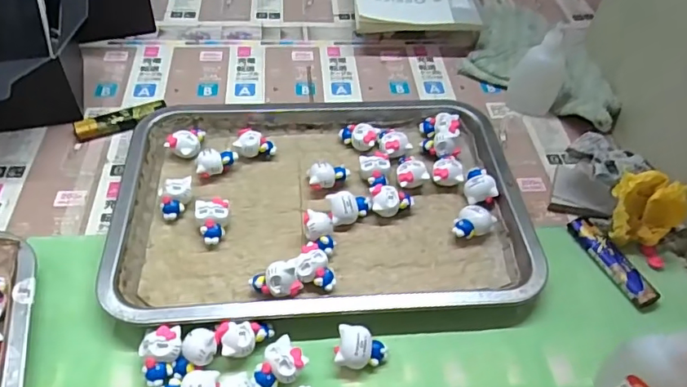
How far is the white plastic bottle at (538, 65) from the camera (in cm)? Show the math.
Edges: (560, 24), (519, 112)
True size ≈ 9.3 cm
Size in pixels = √((560 - 519)² + (112 - 24)²) = 97 px
Focal length ≈ 520 px
Distance = focal length · true size / size in pixels = 520 · 9.3 / 97 = 49.9 cm
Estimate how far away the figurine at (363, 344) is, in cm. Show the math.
Edges: (333, 348), (387, 348)
True size ≈ 3.4 cm
Size in pixels = 387 - 333 = 54 px
Distance = focal length · true size / size in pixels = 520 · 3.4 / 54 = 32.7 cm
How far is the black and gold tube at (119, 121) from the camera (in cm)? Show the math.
Edges: (73, 131), (165, 107)
True size ≈ 8.5 cm
Size in pixels = √((165 - 73)² + (131 - 107)²) = 95 px
Distance = focal length · true size / size in pixels = 520 · 8.5 / 95 = 46.5 cm
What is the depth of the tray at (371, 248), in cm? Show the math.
Edges: (96, 276), (546, 259)
True size ≈ 36.5 cm
Size in pixels = √((546 - 96)² + (276 - 259)²) = 450 px
Distance = focal length · true size / size in pixels = 520 · 36.5 / 450 = 42.2 cm
